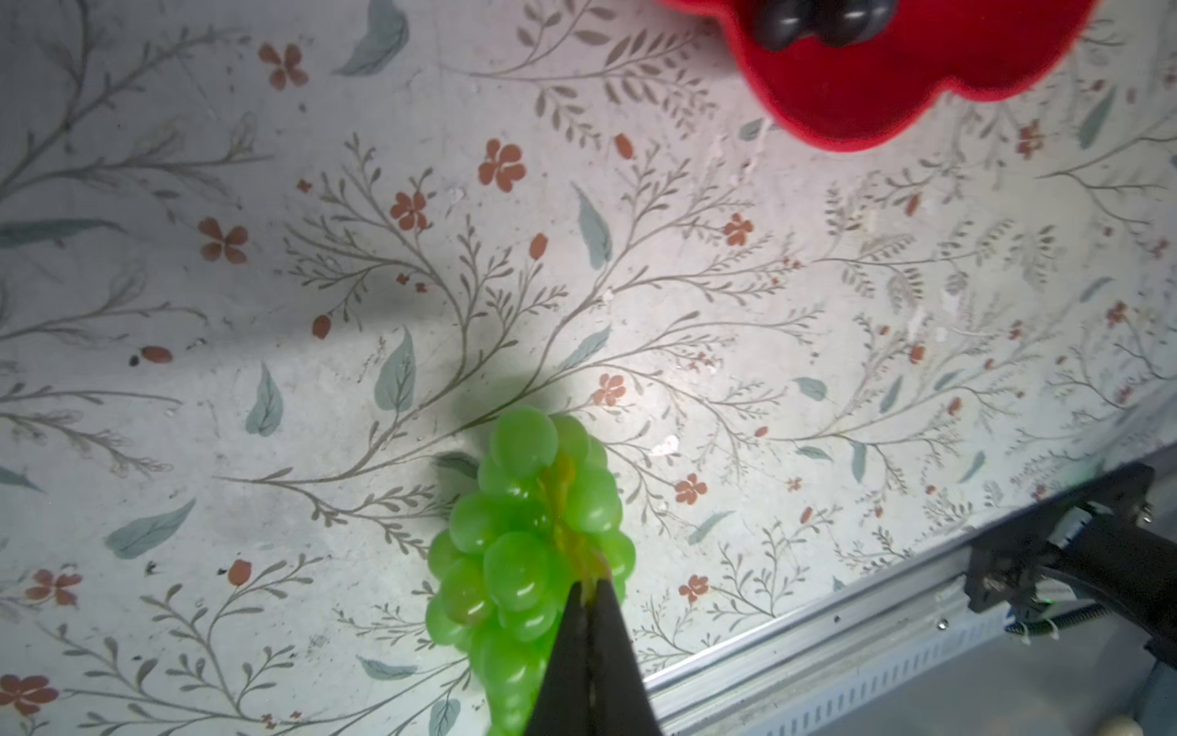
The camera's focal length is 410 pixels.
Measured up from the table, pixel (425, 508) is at 0.0 cm.
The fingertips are 9.6 cm off the table.
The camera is 16.7 cm above the table.
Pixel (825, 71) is 2.4 cm above the table.
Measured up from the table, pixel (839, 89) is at 3.2 cm.
